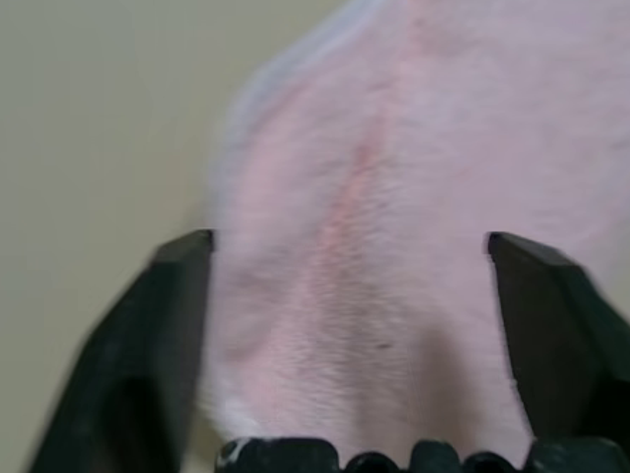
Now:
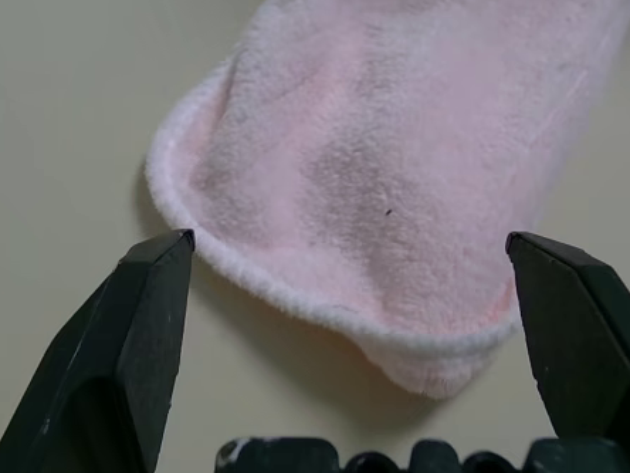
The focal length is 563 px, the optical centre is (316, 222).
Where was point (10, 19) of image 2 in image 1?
[86, 17]
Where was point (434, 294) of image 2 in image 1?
hidden
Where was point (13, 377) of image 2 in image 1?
hidden
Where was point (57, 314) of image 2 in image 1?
hidden
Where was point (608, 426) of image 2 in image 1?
on the gripper
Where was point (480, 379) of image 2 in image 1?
hidden
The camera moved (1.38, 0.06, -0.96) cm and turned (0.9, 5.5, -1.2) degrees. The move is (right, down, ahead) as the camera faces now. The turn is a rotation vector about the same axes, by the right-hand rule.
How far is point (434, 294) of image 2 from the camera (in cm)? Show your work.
Same point in image 1: hidden, so can't triangulate
Depth: about 18.2 cm
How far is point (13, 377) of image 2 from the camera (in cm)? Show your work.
Same point in image 1: hidden, so can't triangulate
Depth: about 18.2 cm
